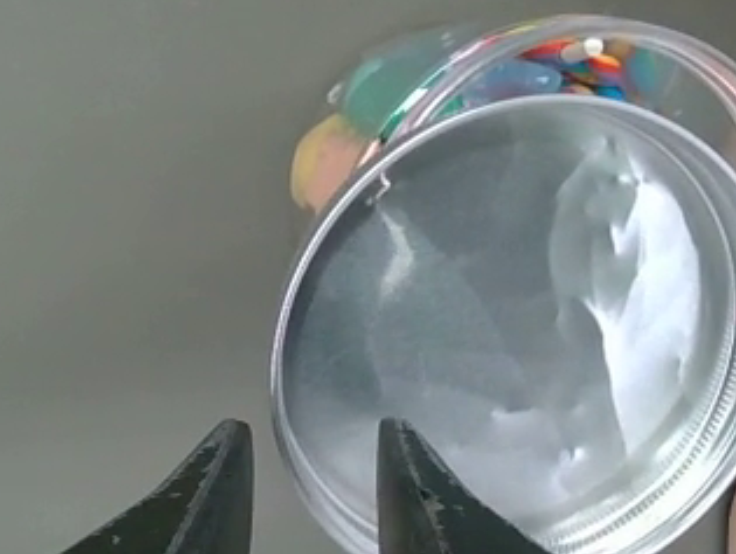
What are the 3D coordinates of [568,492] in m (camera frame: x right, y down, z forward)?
(0.038, 0.041, 0.172)

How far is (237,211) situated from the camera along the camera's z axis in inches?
9.66

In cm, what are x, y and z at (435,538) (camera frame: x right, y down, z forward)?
(0.7, 2.8, 9.5)

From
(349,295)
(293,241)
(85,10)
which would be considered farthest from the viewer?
(293,241)

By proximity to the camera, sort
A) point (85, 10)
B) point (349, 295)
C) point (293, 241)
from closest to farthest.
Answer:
point (349, 295)
point (85, 10)
point (293, 241)

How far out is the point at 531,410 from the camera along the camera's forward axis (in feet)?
0.548

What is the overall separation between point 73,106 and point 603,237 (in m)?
0.139

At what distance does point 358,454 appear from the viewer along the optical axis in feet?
0.529

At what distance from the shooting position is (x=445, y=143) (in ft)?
0.512

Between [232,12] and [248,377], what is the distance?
0.098 meters

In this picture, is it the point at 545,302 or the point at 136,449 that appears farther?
the point at 136,449

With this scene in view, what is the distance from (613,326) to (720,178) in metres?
0.032

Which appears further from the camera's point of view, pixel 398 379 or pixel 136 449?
pixel 136 449

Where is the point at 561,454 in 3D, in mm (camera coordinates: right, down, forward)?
(36, 33, 170)

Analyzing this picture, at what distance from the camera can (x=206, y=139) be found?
0.240 metres

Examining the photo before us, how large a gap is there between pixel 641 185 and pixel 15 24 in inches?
6.10

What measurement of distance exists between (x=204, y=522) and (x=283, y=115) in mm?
159

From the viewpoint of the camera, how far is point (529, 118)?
0.158 metres

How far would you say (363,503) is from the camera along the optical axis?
0.162 meters

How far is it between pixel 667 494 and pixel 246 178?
0.433 ft

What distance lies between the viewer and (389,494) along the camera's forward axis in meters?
0.126

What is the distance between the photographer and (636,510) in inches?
6.81
